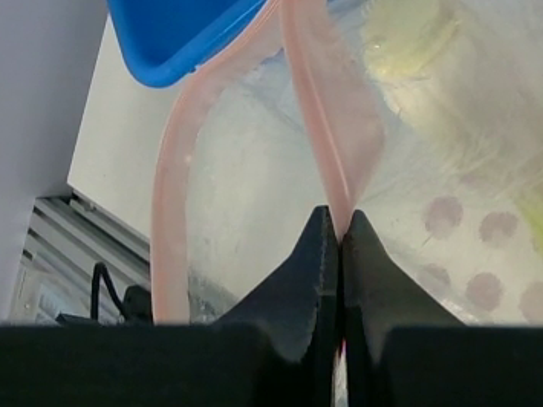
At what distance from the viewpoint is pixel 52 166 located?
795mm

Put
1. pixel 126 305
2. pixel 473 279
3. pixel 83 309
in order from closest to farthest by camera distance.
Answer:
1. pixel 473 279
2. pixel 126 305
3. pixel 83 309

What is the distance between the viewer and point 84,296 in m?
0.734

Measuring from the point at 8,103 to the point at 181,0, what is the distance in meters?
0.298

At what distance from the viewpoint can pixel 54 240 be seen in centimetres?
77.2

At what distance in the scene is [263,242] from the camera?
56.6 cm

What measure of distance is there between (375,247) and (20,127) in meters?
0.707

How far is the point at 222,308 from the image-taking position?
593 millimetres

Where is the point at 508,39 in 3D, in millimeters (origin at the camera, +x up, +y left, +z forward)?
(116, -168, 401)

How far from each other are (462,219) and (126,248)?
0.406 metres

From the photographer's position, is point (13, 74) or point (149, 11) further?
point (13, 74)

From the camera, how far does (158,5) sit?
504 mm

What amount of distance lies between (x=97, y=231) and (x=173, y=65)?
0.341 m

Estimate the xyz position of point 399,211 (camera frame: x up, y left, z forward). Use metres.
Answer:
(-0.007, -0.100, 0.460)

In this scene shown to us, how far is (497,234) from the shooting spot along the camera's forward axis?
41.0cm

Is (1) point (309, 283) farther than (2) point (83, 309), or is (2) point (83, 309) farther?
(2) point (83, 309)

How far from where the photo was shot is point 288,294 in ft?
0.306
